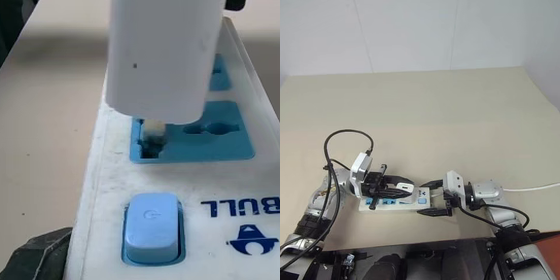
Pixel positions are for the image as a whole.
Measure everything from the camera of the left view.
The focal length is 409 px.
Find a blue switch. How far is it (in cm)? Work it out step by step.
Location: (151, 227)
Edges: (123, 228), (182, 228)
Apparent size = 182 - 123 = 59 px
Physical size ~ 1.1 cm
Distance from the camera = focal length * physical size / apparent size = 409 * 1.1 / 59 = 7.6 cm
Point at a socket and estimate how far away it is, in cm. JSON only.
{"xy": [189, 133], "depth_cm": 11.0}
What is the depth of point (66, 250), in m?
0.08
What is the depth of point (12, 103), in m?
0.21
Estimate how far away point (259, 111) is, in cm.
12.0
